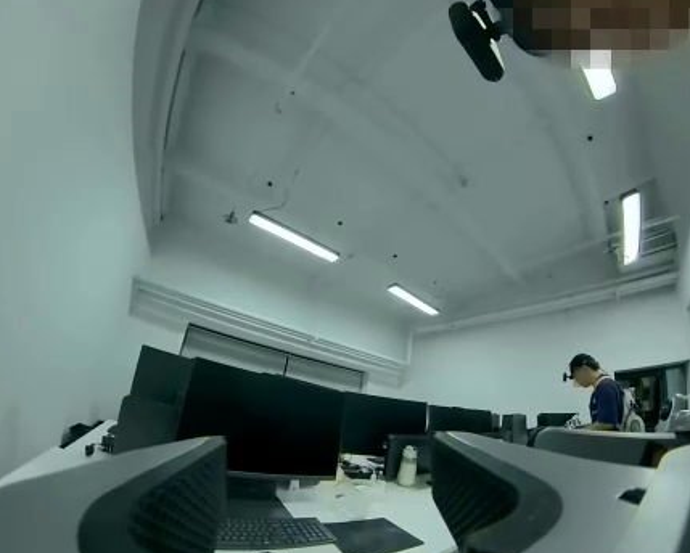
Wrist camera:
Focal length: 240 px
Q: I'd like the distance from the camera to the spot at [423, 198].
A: The spot at [423, 198] sits about 292.2 centimetres away.
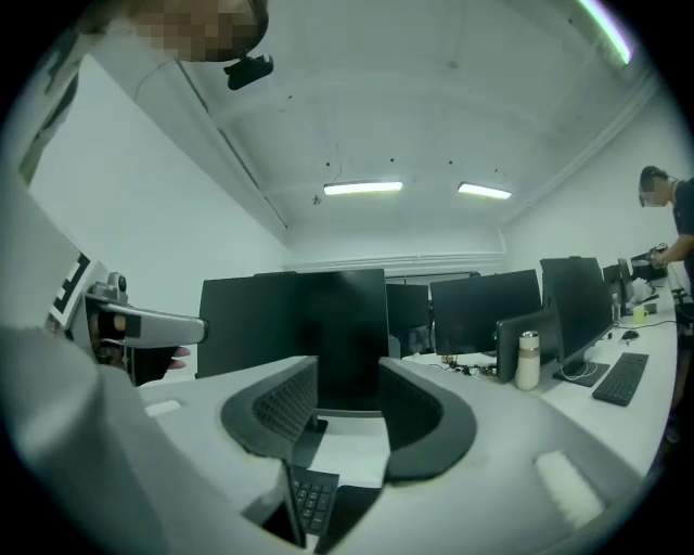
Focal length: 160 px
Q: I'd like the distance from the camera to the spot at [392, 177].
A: The spot at [392, 177] sits about 272.0 centimetres away.
